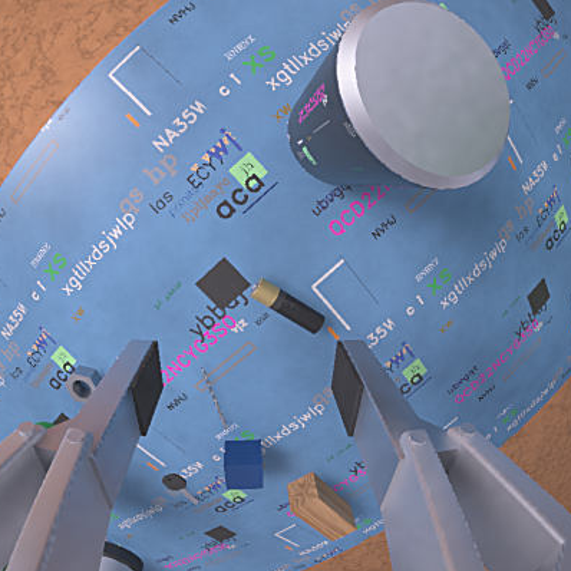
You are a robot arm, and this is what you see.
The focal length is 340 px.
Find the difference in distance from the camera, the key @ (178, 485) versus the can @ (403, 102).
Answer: The key @ (178, 485) is farther by 7.0 in.
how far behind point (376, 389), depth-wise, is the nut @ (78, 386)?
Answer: I'd say 4.9 in.
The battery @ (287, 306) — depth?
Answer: The battery @ (287, 306) sits about 8.5 in away.
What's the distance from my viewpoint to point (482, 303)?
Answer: Approximately 9.8 in.
